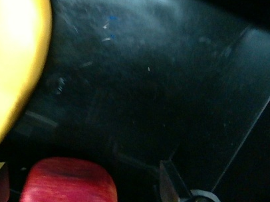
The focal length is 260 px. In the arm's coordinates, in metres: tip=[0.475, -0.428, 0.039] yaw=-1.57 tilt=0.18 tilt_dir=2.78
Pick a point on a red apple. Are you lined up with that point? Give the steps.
Red apple: pixel (68, 192)
Going straight down, the gripper lands at: (92, 131)
Error right in the picture ~ -0.013 m
Error up in the picture ~ -0.019 m
Picture right, in the arm's axes = (cos(yaw), sin(yaw)) = (cos(-1.57), sin(-1.57)) = (0.001, -1.000)
Picture up, in the arm's axes = (-sin(yaw), cos(yaw)) = (1.000, 0.001)
Move = error right * picture right + error up * picture up = -0.013 * (0.001, -1.000) + (-0.019) * (1.000, 0.001) = (-0.019, 0.013) m
New position = tip + move = (0.475, -0.428) + (-0.019, 0.013) = (0.456, -0.415) m
Length of the move = sqrt((-0.019)**2 + 0.013**2) = 0.023 m
Lined up (within 0.02 m)? 0.023 >= 0.02, so no
